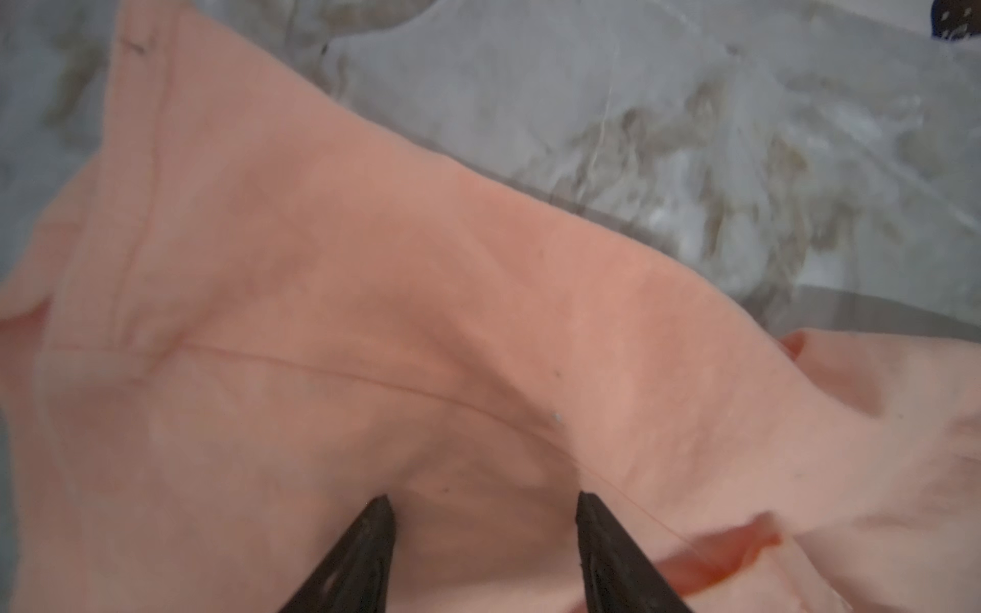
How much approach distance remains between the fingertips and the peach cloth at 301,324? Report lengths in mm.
24 millimetres
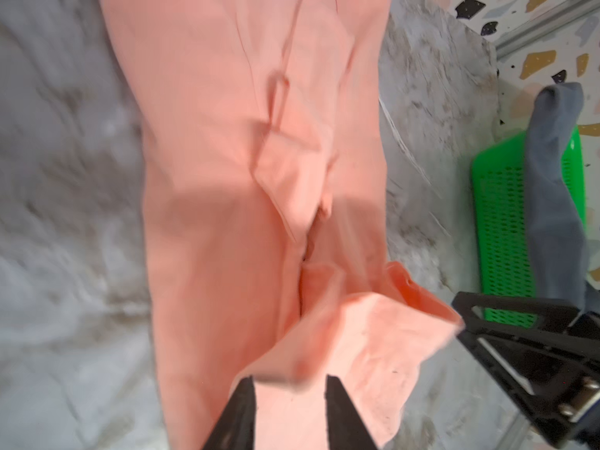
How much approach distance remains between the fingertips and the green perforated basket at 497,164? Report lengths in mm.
328 millimetres
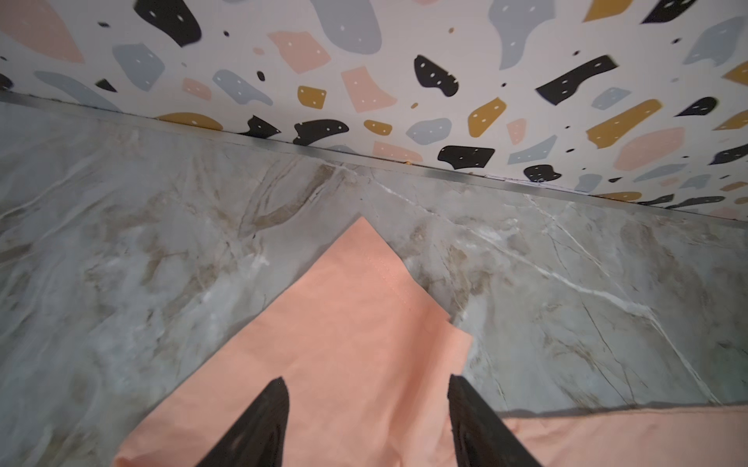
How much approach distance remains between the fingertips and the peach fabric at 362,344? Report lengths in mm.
86 millimetres
